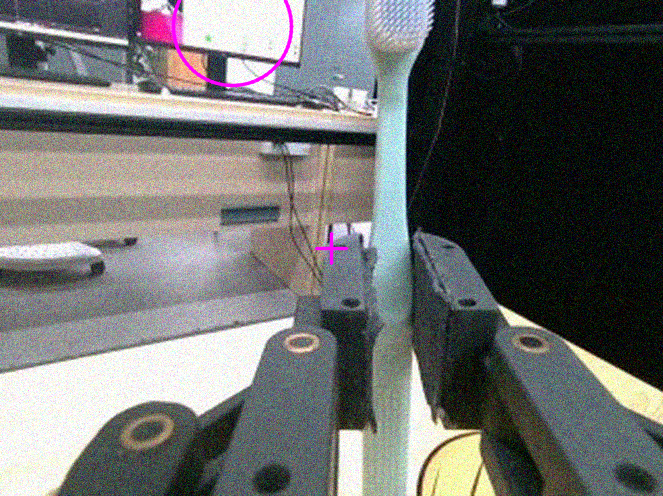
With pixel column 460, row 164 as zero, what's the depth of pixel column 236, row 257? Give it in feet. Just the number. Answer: 2.1
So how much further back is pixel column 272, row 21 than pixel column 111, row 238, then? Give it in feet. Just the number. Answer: 1.0
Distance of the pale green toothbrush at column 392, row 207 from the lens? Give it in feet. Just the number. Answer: 0.4
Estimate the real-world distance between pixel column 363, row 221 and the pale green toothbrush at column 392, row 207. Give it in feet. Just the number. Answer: 5.6
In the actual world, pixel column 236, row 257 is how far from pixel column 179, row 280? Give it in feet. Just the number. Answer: 1.2
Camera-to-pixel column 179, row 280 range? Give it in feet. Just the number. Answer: 6.1
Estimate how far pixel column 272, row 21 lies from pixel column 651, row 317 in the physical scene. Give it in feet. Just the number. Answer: 5.0
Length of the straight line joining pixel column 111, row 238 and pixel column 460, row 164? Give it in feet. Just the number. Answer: 3.7
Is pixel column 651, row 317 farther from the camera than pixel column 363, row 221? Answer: No
